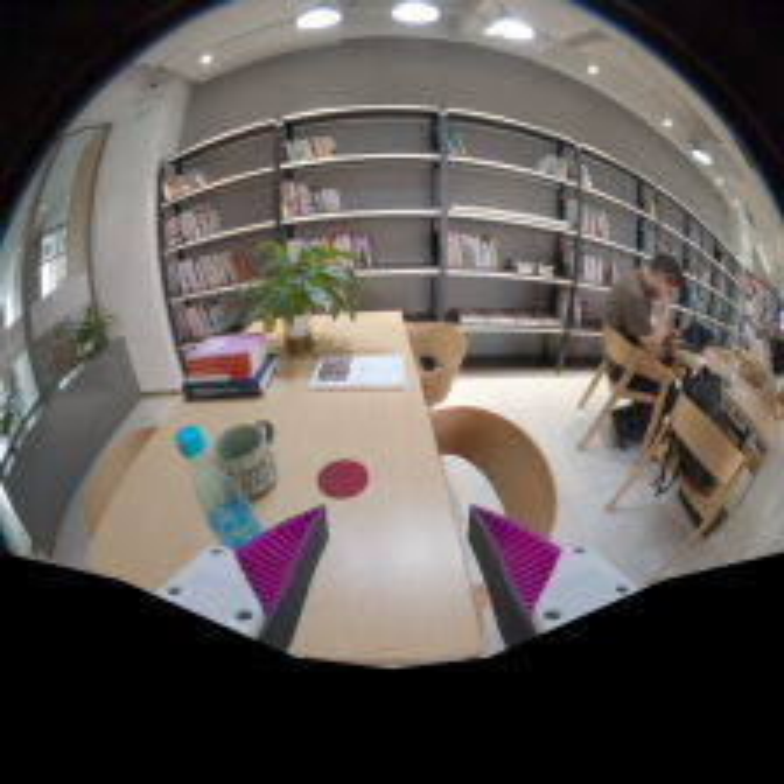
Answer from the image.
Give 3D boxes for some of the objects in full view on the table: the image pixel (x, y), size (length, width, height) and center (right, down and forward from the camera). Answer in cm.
clear water bottle: [229, 516], [5.3, 3.8, 22.4], [-18.3, 14.5, 29.2] cm

